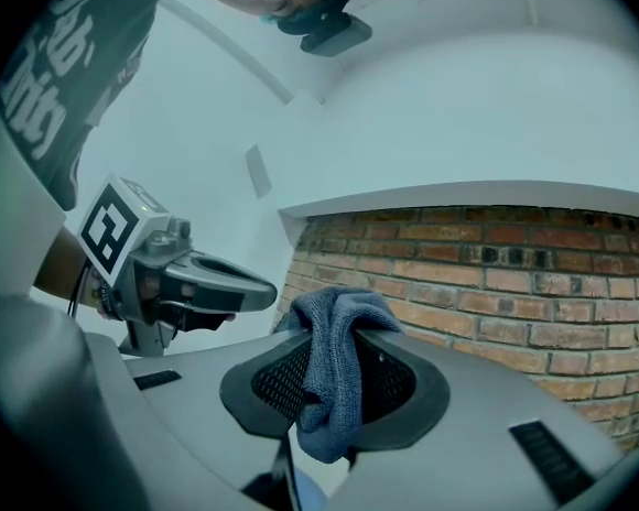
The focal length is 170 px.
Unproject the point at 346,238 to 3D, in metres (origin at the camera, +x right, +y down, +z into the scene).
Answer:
(0.100, -0.063, 0.608)

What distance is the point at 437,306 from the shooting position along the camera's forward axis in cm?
34.3

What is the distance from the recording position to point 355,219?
1.995ft

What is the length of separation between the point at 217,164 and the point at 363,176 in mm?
620

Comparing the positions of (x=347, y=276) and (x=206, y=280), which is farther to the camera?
(x=347, y=276)

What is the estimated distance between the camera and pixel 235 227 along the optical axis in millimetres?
662

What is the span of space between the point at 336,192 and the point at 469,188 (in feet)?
1.176

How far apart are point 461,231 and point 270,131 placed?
3.107ft

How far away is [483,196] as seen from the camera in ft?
0.851

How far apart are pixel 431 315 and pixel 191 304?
1.489 ft

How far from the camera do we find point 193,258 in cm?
15.3

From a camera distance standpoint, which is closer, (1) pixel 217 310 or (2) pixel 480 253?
(1) pixel 217 310

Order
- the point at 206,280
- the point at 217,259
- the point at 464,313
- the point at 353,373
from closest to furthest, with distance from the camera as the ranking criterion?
the point at 353,373, the point at 206,280, the point at 217,259, the point at 464,313

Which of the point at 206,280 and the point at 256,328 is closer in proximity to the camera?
the point at 206,280

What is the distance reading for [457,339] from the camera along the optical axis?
0.287 metres

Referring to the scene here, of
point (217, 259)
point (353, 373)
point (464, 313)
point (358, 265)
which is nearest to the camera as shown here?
point (353, 373)

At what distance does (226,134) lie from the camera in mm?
616

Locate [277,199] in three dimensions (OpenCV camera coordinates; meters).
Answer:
(-0.195, -0.251, 0.726)

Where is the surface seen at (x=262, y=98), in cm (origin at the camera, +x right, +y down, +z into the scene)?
(-33.6, -86.4, 69.0)

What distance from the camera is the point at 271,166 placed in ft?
2.278

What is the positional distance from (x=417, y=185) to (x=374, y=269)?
0.887 feet

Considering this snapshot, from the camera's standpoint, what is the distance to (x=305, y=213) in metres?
0.681

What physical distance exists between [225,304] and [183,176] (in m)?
0.711
